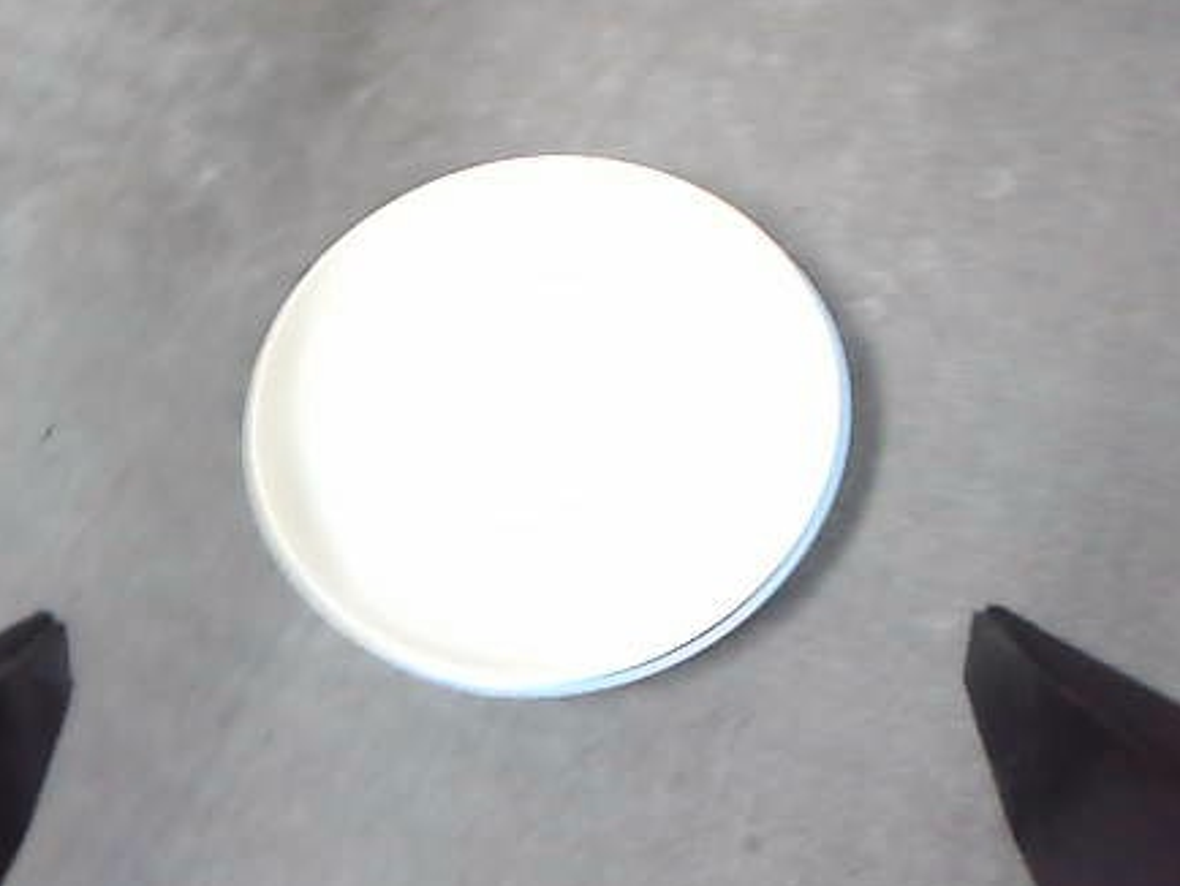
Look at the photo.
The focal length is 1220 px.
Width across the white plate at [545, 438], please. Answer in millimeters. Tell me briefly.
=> Edge to edge, the white plate at [545, 438] spans 207 mm.
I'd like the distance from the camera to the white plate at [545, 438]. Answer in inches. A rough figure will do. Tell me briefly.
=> From where the picture was taken, the white plate at [545, 438] is about 18 in away.
